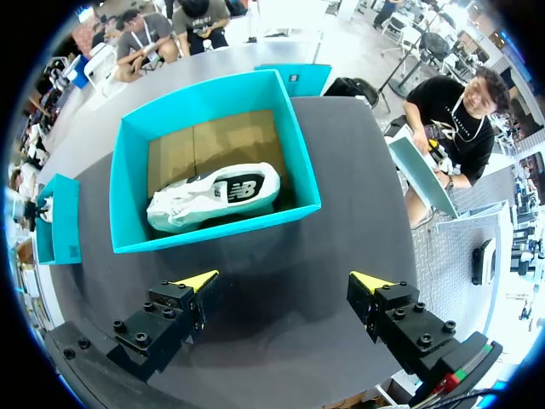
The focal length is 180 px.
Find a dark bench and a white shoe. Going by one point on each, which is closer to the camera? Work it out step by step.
Dark bench: at (341, 170), depth ≈ 42.0 cm
White shoe: at (213, 198), depth ≈ 27.7 cm
Comparison: 27.7 < 42.0
Closer to the camera: white shoe
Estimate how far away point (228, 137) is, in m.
0.394
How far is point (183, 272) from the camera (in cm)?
34.4
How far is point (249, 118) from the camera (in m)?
0.406
